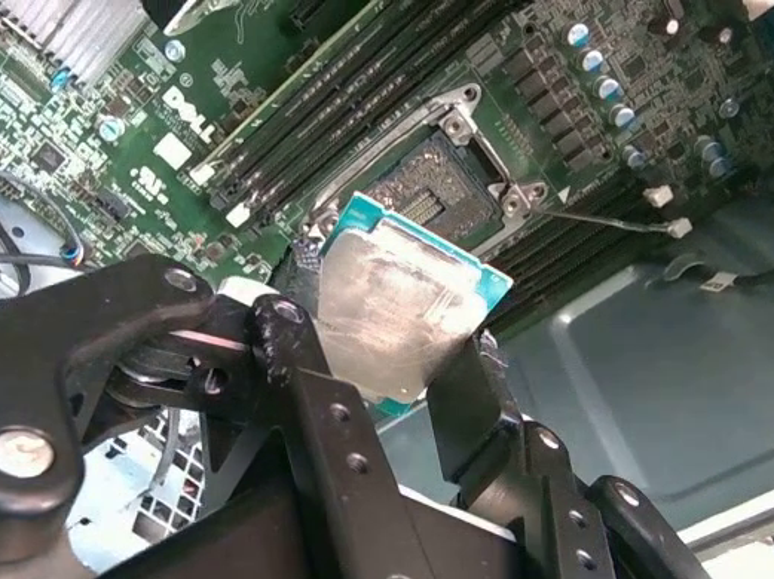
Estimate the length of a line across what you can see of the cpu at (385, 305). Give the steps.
Real size ≈ 4.0 cm
Edge pixels: (321, 268), (455, 347)
Size in pixels = sqrt((455 - 321)^2 + (347 - 268)^2) = 156 px
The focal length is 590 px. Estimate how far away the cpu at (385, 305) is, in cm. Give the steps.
Depth = focal length * real size / size in pixels = 590 * 4.0 / 156 = 15.1 cm
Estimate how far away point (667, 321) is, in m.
0.26
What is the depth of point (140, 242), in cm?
29.2
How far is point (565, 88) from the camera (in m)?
0.25
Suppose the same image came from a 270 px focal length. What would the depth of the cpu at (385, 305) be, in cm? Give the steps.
Depth = focal length * real size / size in pixels = 270 * 4.0 / 156 = 6.9 cm
